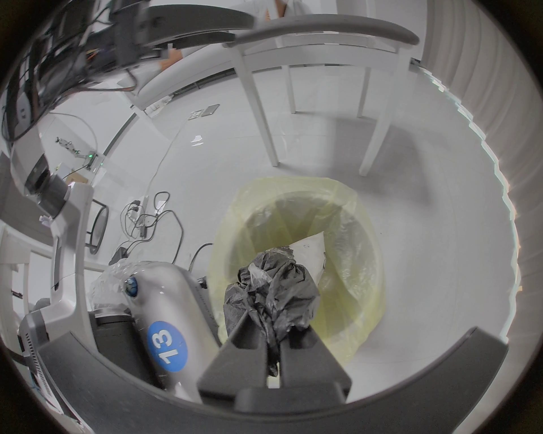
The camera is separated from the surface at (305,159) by 0.536 m.
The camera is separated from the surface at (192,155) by 0.736 m.
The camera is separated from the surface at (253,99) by 0.310 m.
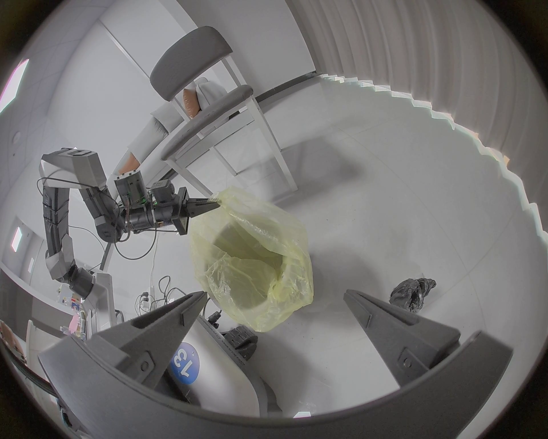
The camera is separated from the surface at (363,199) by 0.492 m.
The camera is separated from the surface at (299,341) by 0.361 m.
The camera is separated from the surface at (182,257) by 0.783 m.
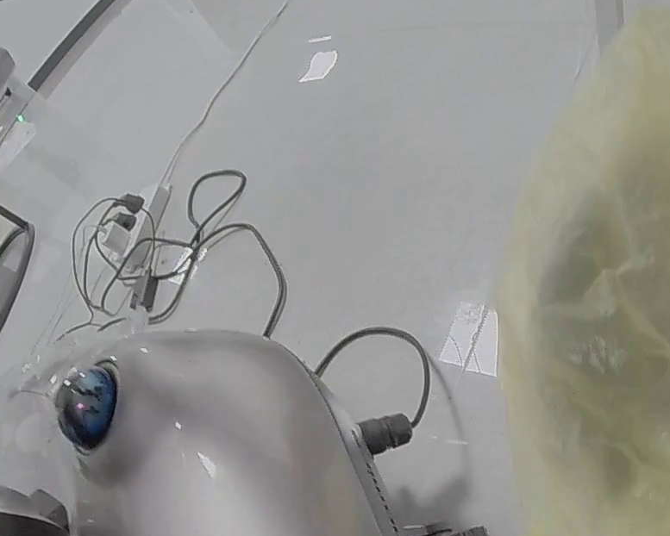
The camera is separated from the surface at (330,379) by 0.484 m.
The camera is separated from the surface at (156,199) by 0.878 m.
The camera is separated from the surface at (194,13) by 1.535 m.
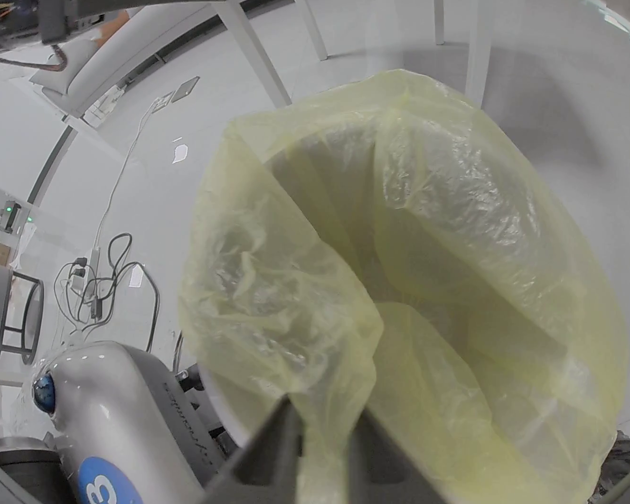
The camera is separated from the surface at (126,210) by 0.698 m.
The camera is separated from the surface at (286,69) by 0.669 m.
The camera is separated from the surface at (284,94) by 0.400 m.
